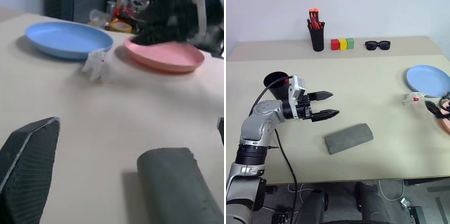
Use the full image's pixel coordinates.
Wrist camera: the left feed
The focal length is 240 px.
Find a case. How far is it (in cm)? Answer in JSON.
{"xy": [183, 199], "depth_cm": 19.6}
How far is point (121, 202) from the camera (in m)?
0.225
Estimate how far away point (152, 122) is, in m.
0.345
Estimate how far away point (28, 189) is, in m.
0.069
